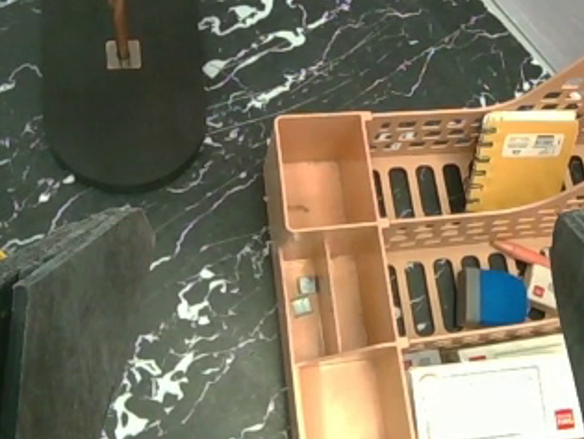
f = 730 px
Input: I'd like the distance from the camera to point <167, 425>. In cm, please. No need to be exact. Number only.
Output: 53
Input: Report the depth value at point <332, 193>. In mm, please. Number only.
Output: 585
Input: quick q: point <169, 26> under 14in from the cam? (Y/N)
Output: N
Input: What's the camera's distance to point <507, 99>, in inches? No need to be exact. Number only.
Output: 25
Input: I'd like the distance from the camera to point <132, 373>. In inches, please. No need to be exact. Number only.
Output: 21
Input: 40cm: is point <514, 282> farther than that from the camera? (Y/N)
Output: Y
